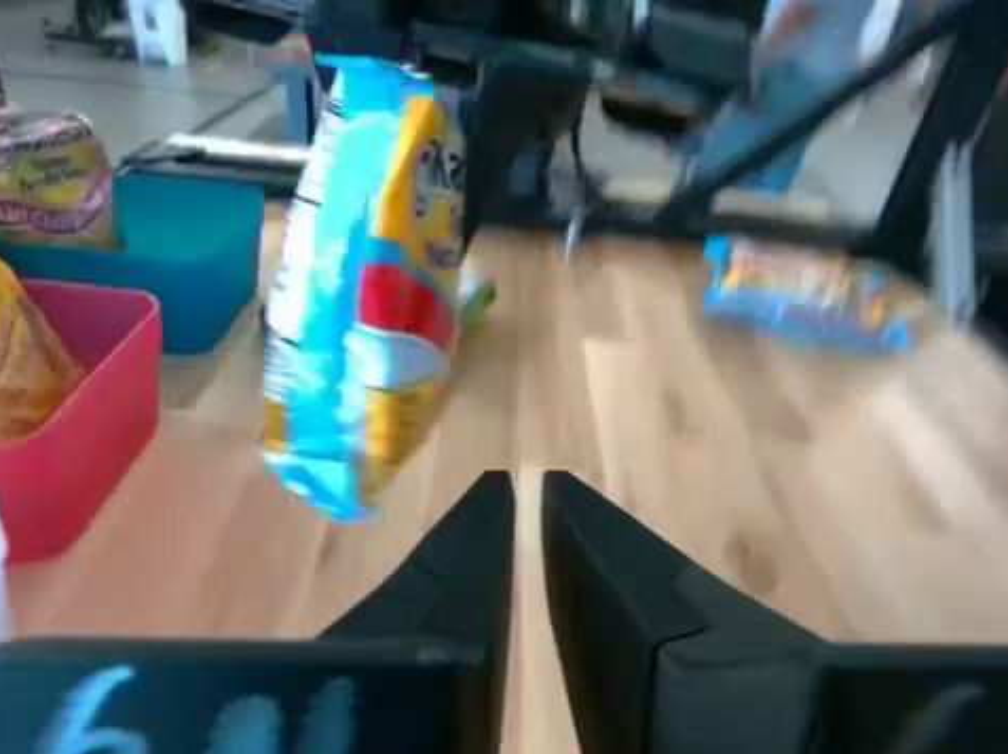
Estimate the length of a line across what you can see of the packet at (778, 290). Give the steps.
Real size ≈ 13.3 cm
Endpoints: (712, 278), (897, 313)
Size in the image = sqrt((897 - 712)^2 + (313 - 278)^2) = 188 px
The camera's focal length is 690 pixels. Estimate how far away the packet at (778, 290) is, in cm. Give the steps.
Depth = focal length * real size / size in the image = 690 * 13.3 / 188 = 48.8 cm
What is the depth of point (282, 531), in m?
0.304
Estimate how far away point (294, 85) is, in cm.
156.5
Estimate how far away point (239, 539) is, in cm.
29.8
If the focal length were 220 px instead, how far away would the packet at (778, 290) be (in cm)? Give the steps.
Depth = focal length * real size / size in the image = 220 * 13.3 / 188 = 15.6 cm
